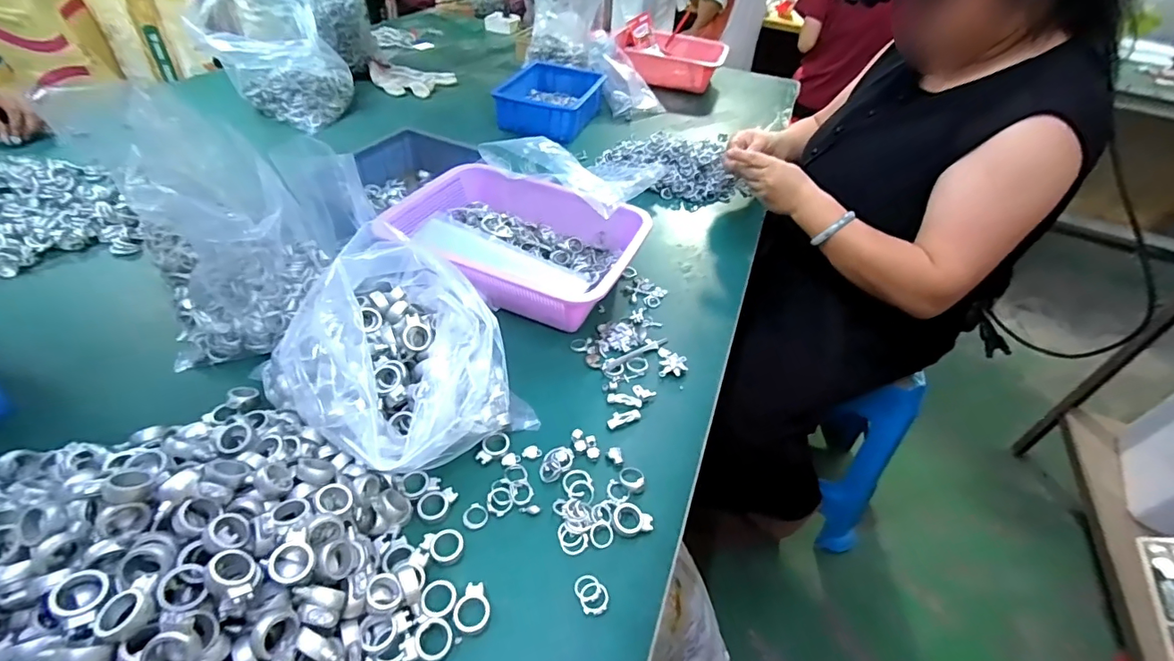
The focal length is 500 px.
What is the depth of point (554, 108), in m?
1.053
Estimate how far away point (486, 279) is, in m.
0.627
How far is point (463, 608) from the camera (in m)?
0.369
